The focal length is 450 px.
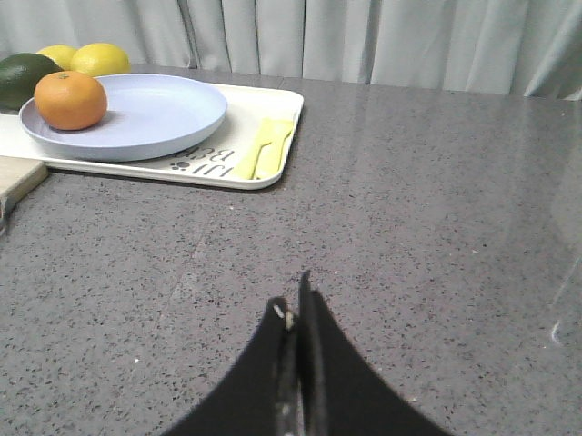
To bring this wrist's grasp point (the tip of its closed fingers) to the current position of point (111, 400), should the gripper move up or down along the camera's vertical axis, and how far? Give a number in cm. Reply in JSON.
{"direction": "down", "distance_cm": 7.4}

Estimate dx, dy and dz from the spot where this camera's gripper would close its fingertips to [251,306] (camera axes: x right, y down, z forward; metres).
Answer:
(-0.028, 0.036, 0.189)

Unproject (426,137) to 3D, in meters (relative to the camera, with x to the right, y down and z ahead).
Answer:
(0.171, -0.087, 0.556)

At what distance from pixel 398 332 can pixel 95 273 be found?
21.7 centimetres

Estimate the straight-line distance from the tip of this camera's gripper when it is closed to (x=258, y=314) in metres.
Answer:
0.189

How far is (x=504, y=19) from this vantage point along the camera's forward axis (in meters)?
0.643

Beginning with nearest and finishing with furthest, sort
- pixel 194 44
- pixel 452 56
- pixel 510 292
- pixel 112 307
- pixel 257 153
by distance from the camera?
pixel 112 307 → pixel 510 292 → pixel 257 153 → pixel 452 56 → pixel 194 44

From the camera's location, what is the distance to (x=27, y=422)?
0.234 m

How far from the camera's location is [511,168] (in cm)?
49.5

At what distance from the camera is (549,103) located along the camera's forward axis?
0.675 metres

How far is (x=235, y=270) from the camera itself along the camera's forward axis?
33.4 centimetres

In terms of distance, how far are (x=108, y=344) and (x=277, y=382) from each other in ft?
0.771

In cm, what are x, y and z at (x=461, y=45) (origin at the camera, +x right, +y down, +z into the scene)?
(26.0, -24.3, 67.7)

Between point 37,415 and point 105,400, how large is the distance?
34 millimetres

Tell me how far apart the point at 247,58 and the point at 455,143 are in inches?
14.35

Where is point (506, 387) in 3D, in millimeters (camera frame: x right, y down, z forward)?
(127, 105, 264)

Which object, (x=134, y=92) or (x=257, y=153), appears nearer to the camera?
(x=257, y=153)

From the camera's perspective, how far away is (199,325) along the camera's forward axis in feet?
0.954

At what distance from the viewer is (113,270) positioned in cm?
33.0

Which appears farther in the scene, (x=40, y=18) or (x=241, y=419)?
(x=40, y=18)

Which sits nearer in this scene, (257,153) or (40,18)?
(257,153)

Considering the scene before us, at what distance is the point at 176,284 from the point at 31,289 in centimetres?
9.8

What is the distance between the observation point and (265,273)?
33.4 centimetres

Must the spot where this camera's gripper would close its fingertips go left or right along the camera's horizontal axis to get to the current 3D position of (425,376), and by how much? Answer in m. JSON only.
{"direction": "right", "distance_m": 0.078}

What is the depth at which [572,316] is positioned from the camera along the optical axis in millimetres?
313

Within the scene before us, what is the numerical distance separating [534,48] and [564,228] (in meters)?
0.390

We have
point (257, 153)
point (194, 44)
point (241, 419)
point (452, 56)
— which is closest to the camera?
point (241, 419)
